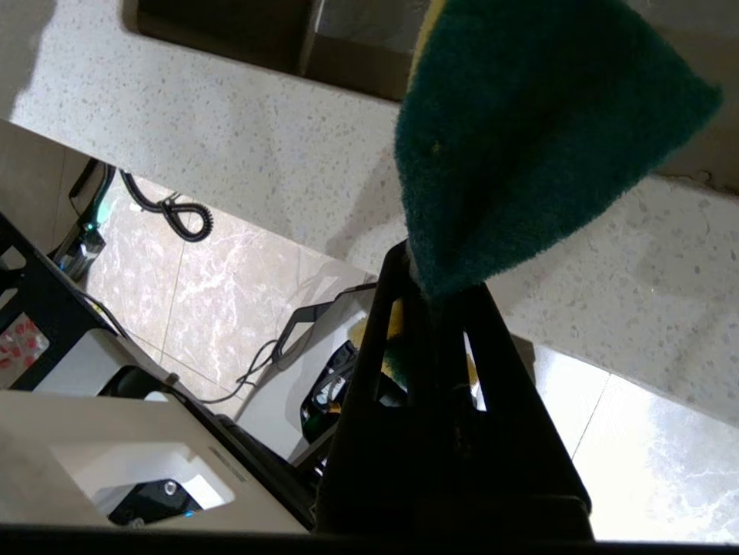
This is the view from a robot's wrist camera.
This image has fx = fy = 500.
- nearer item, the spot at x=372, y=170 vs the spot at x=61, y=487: The spot at x=61, y=487
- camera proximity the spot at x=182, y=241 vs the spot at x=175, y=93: The spot at x=175, y=93
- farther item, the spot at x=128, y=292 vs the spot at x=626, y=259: The spot at x=128, y=292
